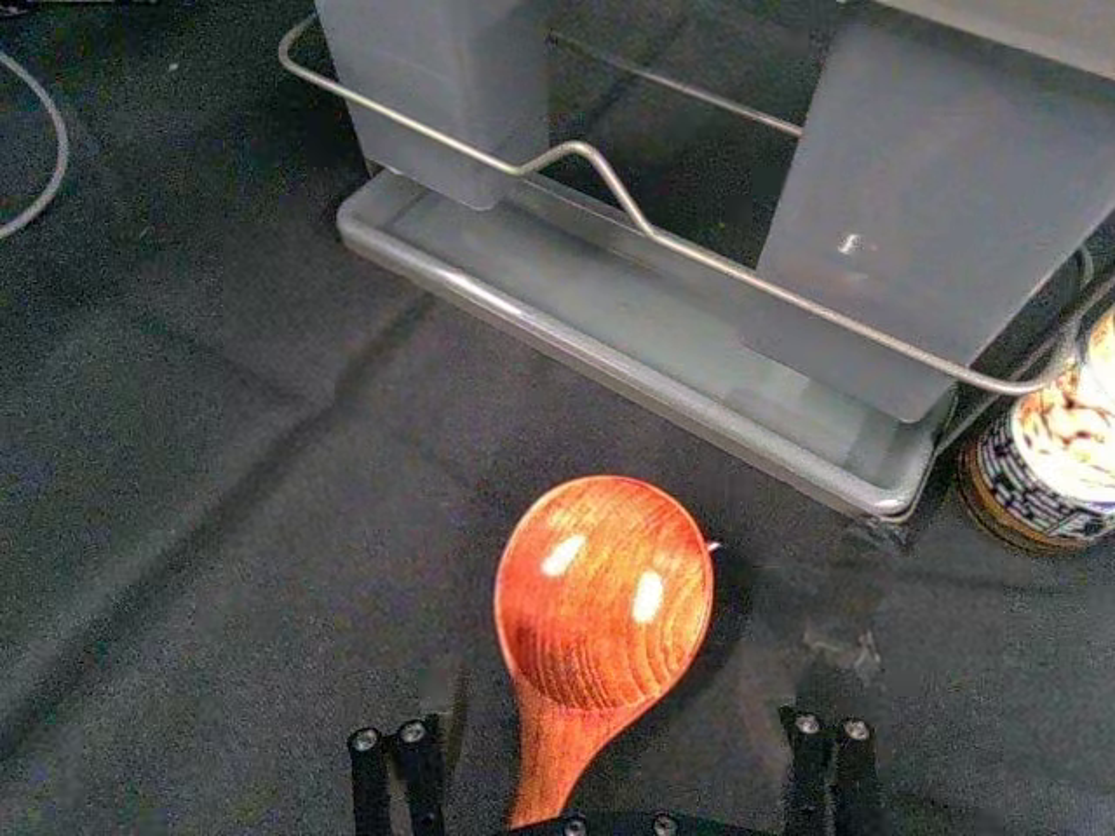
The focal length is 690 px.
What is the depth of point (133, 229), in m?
0.287
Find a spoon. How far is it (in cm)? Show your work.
Pixel: (605, 566)
Endpoints: (503, 656), (701, 641)
Size in pixels = √((701 - 503)² + (656 - 641)²) = 199 px
True size ≈ 5.5 cm
Depth = focal length × true size / size in pixels = 690 × 5.5 / 199 = 19.1 cm
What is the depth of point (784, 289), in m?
0.168
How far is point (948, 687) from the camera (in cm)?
20.2
